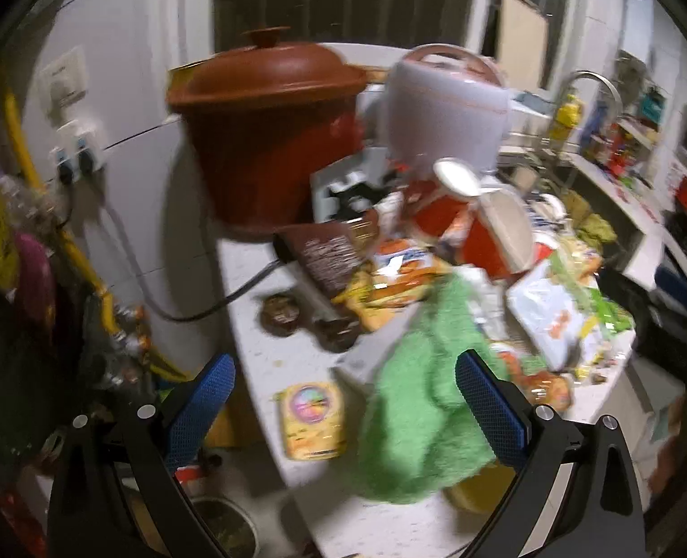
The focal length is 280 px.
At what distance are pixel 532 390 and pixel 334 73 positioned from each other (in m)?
0.34

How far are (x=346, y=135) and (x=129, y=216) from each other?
419mm

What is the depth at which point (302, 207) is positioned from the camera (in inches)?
11.37

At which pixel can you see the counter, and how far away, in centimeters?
[273,346], 24.1 centimeters

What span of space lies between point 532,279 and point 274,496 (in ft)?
3.15

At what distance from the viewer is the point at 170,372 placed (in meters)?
0.68

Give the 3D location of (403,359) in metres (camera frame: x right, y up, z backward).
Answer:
(0.041, -0.055, -0.183)

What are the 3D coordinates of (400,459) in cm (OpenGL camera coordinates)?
(3.5, -11.3, -14.5)

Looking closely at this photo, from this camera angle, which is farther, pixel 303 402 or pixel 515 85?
pixel 515 85

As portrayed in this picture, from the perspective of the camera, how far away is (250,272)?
29.1 centimetres

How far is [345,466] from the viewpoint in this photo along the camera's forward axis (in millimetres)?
180

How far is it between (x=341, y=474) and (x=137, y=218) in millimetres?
514

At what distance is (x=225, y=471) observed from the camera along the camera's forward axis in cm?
72.9

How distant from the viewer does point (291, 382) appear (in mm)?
221

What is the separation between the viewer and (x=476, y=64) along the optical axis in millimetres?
279

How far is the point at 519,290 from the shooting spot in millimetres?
228

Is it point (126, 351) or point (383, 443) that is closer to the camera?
point (383, 443)

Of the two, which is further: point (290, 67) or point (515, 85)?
point (515, 85)
